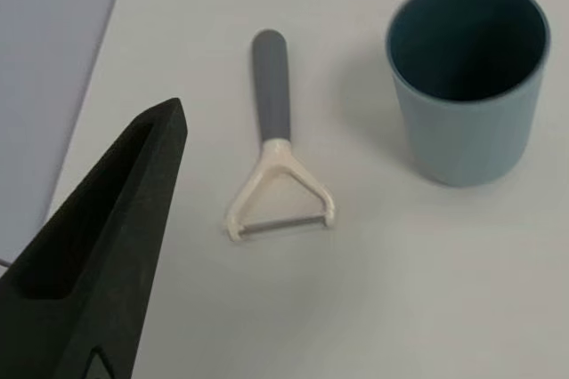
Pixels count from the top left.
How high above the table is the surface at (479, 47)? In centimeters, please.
5.9
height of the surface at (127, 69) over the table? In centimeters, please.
0.0
